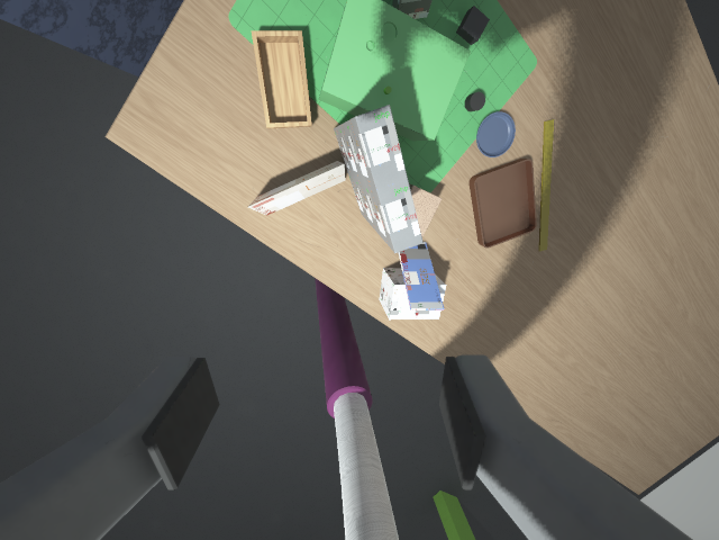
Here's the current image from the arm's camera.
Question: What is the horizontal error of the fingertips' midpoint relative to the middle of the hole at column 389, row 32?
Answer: 19 centimeters

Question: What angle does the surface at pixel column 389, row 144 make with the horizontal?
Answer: 0°

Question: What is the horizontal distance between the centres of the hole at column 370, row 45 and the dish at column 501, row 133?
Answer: 22 centimeters

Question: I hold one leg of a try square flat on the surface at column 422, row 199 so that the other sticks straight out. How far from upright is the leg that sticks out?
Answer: 0°

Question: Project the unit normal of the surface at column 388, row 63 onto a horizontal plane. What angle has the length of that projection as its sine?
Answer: 0°

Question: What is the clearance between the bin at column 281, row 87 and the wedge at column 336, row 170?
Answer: 5 centimeters

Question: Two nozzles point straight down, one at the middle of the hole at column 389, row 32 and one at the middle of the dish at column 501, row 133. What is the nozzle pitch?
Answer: 21 centimeters

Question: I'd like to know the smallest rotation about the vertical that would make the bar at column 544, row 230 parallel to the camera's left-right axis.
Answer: 78°

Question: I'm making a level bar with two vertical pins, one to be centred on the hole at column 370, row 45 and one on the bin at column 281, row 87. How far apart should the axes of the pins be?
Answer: 10 centimeters

